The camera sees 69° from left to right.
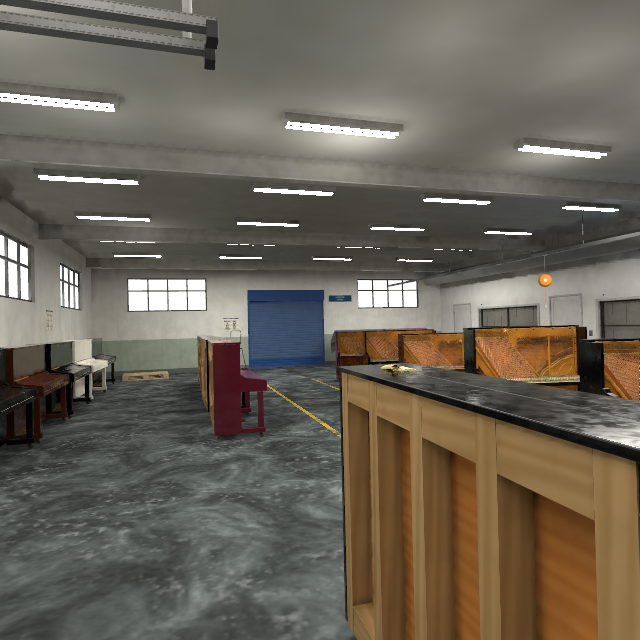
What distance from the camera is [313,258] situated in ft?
46.696

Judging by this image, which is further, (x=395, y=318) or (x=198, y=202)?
(x=395, y=318)

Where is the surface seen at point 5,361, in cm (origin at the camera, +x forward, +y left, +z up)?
(557.3, 374.9, -49.5)

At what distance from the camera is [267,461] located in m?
4.845

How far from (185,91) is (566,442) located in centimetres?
432.6

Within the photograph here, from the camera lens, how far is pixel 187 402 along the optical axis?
347.52 inches

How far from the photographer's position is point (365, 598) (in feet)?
6.642

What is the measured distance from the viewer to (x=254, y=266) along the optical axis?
1478.9 cm

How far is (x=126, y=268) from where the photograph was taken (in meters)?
13.727

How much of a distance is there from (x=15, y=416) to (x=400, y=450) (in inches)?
230.25

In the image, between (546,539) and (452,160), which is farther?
(452,160)

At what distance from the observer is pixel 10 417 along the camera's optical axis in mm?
5755

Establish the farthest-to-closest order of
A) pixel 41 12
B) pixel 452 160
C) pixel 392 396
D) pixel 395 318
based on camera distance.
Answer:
pixel 395 318 → pixel 452 160 → pixel 41 12 → pixel 392 396

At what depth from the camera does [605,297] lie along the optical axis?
10.650 m

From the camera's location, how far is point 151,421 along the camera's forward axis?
23.278 feet

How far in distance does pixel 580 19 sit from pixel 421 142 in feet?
7.433

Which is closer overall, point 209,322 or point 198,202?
point 198,202

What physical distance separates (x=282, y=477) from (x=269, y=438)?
5.055ft

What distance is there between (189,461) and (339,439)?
1.790 m

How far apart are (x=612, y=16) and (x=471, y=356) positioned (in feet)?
12.442

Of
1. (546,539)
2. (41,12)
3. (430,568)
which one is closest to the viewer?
(546,539)

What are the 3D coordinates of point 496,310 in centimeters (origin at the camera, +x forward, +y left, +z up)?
(1450.9, -547.8, 29.5)

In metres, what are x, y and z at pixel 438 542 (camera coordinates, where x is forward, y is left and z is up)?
(1.362, -0.345, -0.648)
